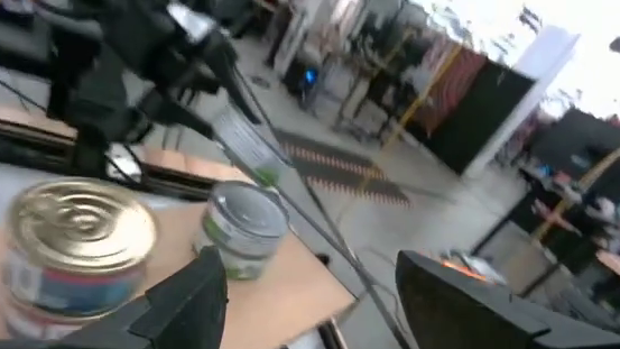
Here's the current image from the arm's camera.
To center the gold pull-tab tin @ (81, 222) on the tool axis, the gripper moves 5.4 inches to the left and 1.4 inches down.
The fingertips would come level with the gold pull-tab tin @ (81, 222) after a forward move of 4.3 inches.
